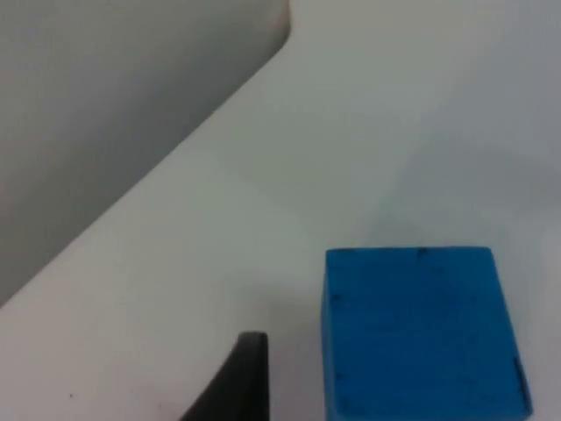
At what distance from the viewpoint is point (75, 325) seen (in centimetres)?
21.0

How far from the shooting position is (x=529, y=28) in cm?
30.6

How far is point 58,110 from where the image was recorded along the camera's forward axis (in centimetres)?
23.2

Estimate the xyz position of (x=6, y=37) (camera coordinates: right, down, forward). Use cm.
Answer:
(-10.0, -6.6, 19.6)

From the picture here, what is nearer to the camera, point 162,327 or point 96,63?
point 162,327

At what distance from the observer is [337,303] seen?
154 mm

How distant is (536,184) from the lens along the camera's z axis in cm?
24.1

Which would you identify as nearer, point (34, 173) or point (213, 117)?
point (34, 173)

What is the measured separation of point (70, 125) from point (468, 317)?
18.6 centimetres

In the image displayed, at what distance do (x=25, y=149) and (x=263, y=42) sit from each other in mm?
159

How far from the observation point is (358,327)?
0.150m

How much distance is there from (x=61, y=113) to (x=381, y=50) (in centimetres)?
17.1

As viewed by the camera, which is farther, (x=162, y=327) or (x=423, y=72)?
(x=423, y=72)

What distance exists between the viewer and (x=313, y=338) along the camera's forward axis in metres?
0.203

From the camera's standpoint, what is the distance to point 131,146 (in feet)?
0.924

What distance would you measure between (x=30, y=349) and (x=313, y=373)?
0.352ft

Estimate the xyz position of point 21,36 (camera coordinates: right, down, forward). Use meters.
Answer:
(-0.097, -0.068, 0.201)
